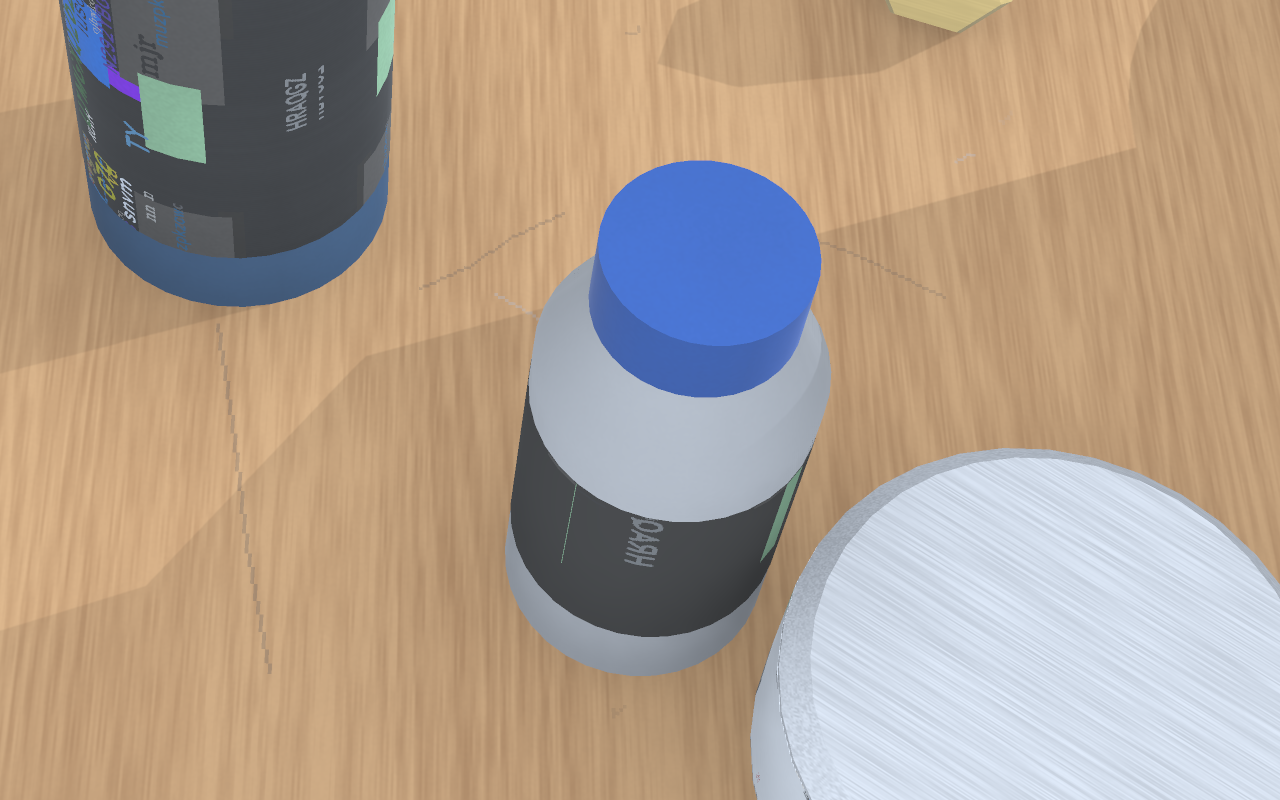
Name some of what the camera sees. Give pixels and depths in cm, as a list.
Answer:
- bottle (668, 420): 30.8 cm

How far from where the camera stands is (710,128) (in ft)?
1.399

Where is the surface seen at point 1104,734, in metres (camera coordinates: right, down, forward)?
(0.068, 0.049, 0.332)

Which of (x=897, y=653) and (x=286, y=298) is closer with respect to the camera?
(x=897, y=653)

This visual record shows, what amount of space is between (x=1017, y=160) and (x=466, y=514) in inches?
5.14

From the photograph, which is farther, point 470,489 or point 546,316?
point 470,489

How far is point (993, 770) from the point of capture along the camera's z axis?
0.327 metres

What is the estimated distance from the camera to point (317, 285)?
397 mm

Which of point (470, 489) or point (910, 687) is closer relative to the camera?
point (910, 687)

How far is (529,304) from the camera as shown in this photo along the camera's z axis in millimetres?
401

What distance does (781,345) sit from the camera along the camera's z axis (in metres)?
0.301

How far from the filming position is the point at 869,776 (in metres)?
0.324

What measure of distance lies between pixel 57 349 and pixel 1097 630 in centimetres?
17.9

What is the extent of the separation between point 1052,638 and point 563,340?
88 mm

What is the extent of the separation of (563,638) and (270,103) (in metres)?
0.096

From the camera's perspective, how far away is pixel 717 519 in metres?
0.323

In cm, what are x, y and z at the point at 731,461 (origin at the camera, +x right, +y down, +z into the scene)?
(1.3, 0.8, 31.3)

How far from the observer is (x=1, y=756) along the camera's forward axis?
1.140 feet
